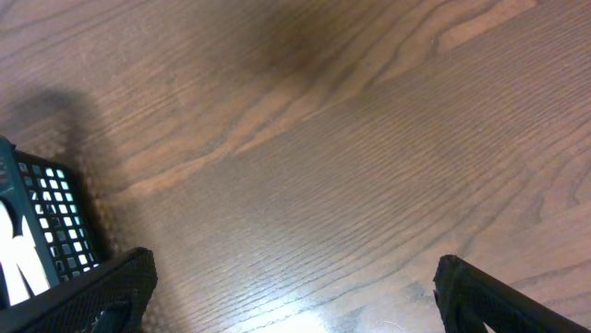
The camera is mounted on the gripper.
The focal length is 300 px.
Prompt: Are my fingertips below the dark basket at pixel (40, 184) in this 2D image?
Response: Yes.

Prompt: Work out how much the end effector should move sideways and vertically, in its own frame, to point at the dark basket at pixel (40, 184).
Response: The gripper should go 21.5 centimetres left and 4.8 centimetres down.

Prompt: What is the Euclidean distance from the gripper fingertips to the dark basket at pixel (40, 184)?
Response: It's 26.6 centimetres.

